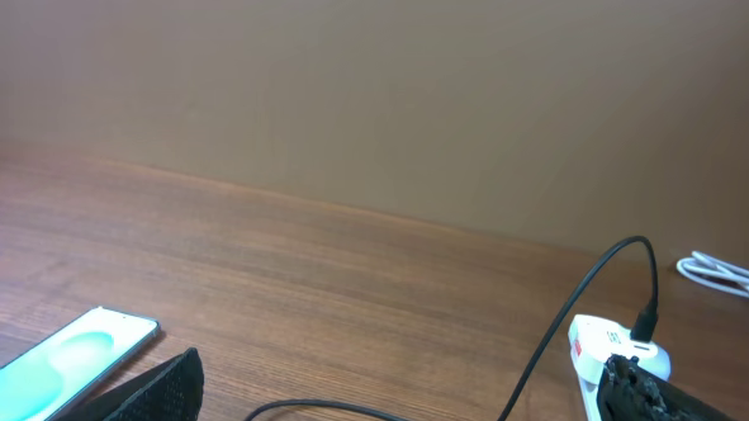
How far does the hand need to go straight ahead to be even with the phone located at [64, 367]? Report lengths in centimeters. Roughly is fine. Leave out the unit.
16
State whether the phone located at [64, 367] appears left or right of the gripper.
left
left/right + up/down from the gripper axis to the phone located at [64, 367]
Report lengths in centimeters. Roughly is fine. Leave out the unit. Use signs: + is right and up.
(-25, -15)
